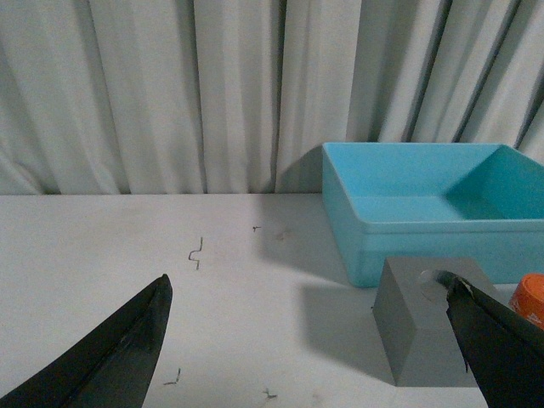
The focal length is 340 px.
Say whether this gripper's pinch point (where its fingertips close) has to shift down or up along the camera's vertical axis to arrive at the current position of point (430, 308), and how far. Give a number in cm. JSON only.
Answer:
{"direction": "down", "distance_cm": 6.3}

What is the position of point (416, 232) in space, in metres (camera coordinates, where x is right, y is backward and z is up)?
(0.156, -0.365, -0.025)

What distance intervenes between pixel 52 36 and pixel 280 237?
1.381ft

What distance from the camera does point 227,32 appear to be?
1.504ft

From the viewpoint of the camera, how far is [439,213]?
0.570 meters

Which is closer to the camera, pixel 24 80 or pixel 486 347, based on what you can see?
pixel 486 347

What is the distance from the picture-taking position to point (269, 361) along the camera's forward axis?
33.4cm

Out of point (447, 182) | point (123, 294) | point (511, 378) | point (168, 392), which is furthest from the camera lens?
point (447, 182)

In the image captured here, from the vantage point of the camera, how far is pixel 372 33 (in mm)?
483

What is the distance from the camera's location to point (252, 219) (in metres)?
0.550

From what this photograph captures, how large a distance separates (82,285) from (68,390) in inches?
16.47

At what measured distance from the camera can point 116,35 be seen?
18.04 inches

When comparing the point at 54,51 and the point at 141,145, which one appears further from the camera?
the point at 141,145

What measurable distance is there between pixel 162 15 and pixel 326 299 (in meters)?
0.427

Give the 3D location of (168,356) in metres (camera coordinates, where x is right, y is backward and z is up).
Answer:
(-0.103, -0.336, -0.147)

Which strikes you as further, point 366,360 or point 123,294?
point 123,294

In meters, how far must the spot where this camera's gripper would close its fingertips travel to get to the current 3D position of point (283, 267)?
0.356

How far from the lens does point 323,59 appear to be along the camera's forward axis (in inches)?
18.72

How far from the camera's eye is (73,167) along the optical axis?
0.573m

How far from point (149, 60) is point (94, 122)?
5.66 inches

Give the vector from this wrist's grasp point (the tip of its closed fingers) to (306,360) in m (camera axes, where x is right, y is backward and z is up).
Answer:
(0.025, -0.233, -0.129)

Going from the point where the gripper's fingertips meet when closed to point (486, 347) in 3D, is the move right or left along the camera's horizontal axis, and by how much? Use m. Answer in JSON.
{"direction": "right", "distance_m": 0.044}

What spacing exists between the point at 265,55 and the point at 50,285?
0.417m

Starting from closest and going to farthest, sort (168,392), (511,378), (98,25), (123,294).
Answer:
(511,378) → (168,392) → (123,294) → (98,25)

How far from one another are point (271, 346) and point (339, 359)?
0.228 feet

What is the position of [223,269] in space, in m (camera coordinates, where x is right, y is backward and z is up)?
(-0.064, -0.449, -0.080)

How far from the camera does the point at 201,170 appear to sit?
0.590 m
